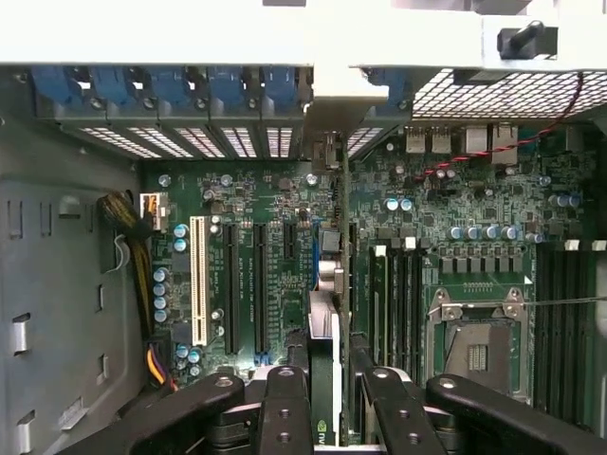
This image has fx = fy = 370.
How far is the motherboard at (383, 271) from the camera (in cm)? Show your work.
Real span ~ 30.9 cm
Endpoints: (156, 271), (586, 271)
Span in the image = 586 - 156 = 430 px
Depth = focal length * real span / span in the image = 370 * 30.9 / 430 = 26.6 cm
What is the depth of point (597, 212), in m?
0.273
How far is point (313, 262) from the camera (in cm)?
26.0
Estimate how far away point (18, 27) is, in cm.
10.4
